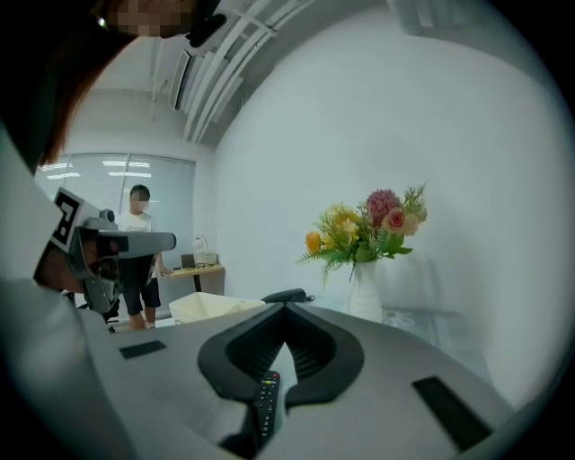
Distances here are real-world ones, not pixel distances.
Checking: how far is the point at column 300, row 195 from the point at column 410, row 221? -> 0.539 meters
Checking: how far is the point at column 235, row 119 from the point at column 311, row 296? -> 2.098 meters
Checking: how far is the point at column 394, row 216 from the point at column 225, row 117? -> 2.900 meters
Camera-to-point at column 394, row 216 range? -> 0.182 meters
What is the depth value of the point at column 225, row 117? -> 1.824 meters
what is distance of the point at column 384, row 164 to the camera -> 0.385 meters
